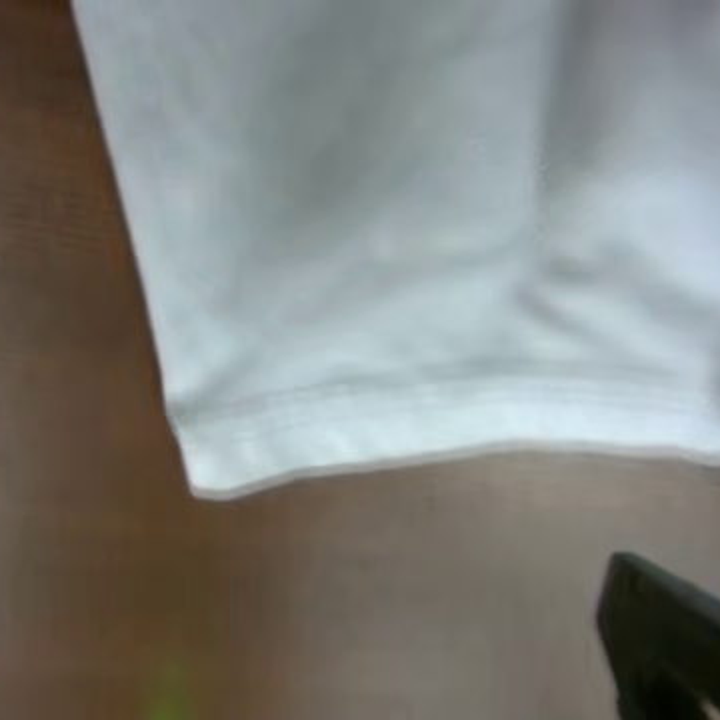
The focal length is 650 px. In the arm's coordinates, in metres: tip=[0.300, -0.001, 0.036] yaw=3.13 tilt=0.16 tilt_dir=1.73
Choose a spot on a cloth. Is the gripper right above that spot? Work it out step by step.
Cloth: at (537, 223)
Spot straight below the gripper: (287, 391)
Error right in the picture ≈ 0.044 m
Error up in the picture ≈ 0.038 m
Picture right, in the arm's axes = (cos(yaw), sin(yaw)) = (cos(3.13), sin(3.13)) = (-1.000, 0.012)
Picture up, in the arm's axes = (-sin(yaw), cos(yaw)) = (-0.012, -1.000)
Move = error right × picture right + error up × picture up = 0.044 × (-1.000, 0.012) + 0.038 × (-0.012, -1.000) = (-0.044, -0.037) m
New position = tip + move = (0.300, -0.001) + (-0.044, -0.037) = (0.256, -0.038) m
Length of the move = √((-0.044)² + (-0.037)²) = 0.057 m
Lined up (within 0.02 m)? 0.057 ≥ 0.02, so no
